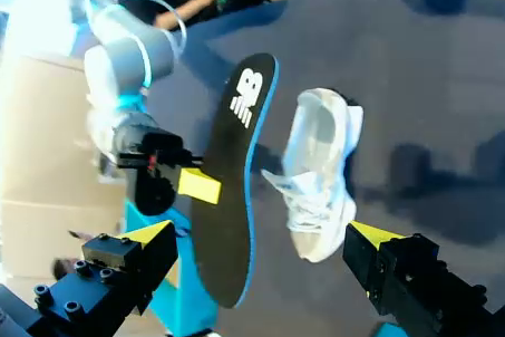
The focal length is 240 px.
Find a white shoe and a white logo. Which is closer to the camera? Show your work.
White shoe: at (326, 130), depth ≈ 39.3 cm
White logo: at (249, 86), depth ≈ 22.2 cm
Comparison: 22.2 < 39.3
Closer to the camera: white logo
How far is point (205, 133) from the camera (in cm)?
65.3
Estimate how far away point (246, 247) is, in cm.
18.2
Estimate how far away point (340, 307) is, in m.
0.343
